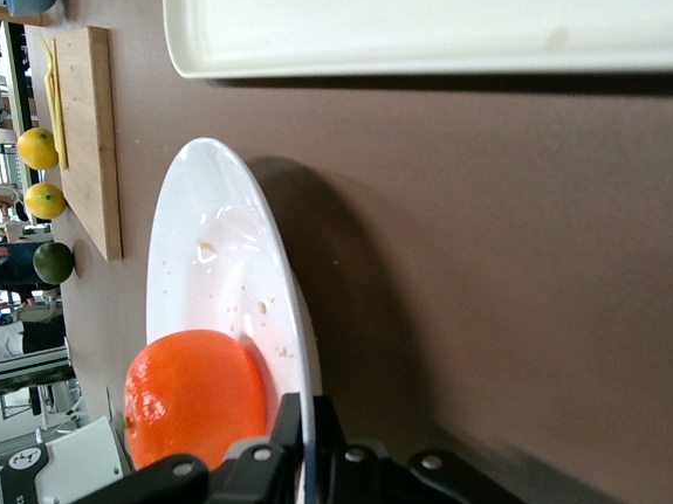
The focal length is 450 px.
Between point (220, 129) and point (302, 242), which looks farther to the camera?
point (220, 129)

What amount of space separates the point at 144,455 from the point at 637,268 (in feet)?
0.59

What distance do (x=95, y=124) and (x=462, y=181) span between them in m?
0.45

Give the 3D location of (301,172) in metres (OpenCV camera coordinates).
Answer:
(-0.015, -0.033, 0.191)

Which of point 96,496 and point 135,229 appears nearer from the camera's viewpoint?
point 96,496

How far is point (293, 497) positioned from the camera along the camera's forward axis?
5.03 inches

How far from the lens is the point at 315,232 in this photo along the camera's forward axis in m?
0.19

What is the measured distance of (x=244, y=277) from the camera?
0.720 feet

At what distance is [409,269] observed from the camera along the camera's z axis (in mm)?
147

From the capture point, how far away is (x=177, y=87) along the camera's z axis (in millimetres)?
297

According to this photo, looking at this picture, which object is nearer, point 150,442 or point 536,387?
point 536,387

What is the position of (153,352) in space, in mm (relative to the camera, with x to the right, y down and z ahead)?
(-81, 45, 200)

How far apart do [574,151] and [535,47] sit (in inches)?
1.00

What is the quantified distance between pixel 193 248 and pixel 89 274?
1.912ft

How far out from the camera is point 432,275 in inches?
5.50

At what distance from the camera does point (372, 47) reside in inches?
5.71

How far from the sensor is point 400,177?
0.14 meters

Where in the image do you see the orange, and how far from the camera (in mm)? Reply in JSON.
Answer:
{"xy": [194, 397], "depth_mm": 185}
